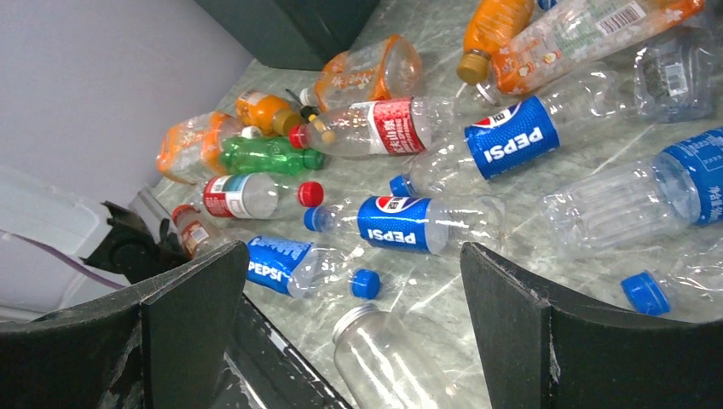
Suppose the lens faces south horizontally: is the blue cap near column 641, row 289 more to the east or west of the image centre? West
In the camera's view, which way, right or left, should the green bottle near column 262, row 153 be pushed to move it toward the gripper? Right
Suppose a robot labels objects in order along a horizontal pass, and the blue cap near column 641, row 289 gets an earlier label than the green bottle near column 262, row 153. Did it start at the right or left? Right
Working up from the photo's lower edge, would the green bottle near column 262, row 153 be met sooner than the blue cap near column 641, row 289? No
